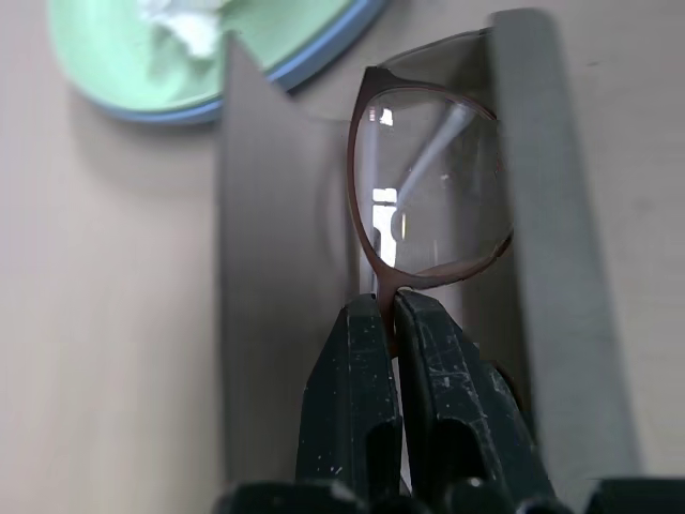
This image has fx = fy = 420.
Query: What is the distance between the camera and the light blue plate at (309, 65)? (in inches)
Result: 6.3 in
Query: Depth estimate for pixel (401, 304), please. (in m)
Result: 0.089 m
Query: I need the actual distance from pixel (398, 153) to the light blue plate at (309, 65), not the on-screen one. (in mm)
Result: 59 mm
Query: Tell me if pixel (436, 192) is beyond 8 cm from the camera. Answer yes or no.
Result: yes
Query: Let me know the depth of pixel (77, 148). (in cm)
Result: 21.2 cm
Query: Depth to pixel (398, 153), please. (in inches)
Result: 5.2 in
